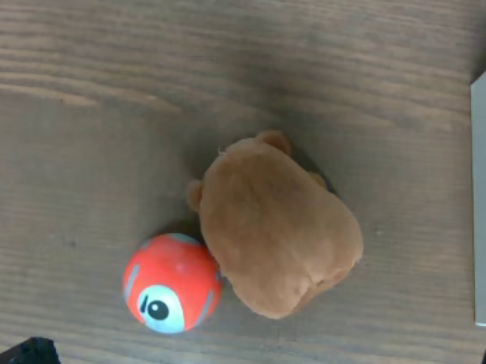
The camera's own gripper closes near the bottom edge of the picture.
Approach-axis distance from fingertips to the orange ball, please. (in centimetres) Tell me briefly.
Around 13.0 cm to go.

Would the hand remain short of the brown plush toy following a 24 cm forward move along its axis? Reply YES or NO.
NO

The gripper must shift which way to line up with the brown plush toy, left or right? Tell me briefly.
Right!

To center the gripper on the orange ball, go left or right? Tell me briefly.
Left, judging by the image.

